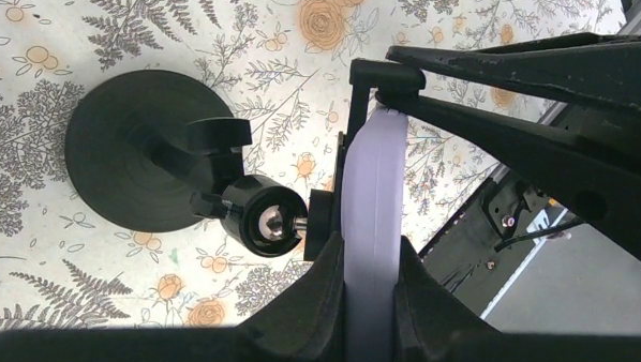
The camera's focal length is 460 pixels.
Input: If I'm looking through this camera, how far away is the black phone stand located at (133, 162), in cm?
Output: 32.5 cm
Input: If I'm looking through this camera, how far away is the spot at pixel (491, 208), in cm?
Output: 48.3 cm
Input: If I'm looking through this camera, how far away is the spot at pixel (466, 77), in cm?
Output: 13.5 cm
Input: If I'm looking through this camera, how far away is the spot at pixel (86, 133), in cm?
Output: 31.1 cm
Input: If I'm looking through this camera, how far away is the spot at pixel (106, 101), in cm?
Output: 31.3 cm
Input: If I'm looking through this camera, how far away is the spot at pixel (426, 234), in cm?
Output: 46.2 cm
